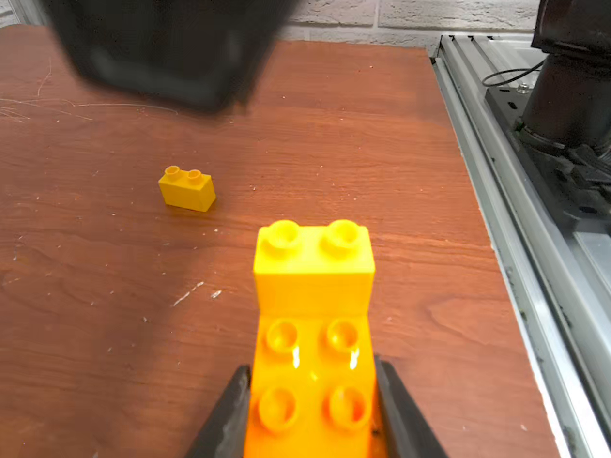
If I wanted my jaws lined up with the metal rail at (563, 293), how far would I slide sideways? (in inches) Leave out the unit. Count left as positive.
-5.5

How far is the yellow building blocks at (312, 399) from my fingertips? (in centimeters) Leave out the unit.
1.7

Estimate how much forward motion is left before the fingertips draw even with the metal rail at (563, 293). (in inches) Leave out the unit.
3.0

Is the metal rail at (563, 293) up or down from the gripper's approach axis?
down

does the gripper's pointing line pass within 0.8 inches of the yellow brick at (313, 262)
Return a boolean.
False

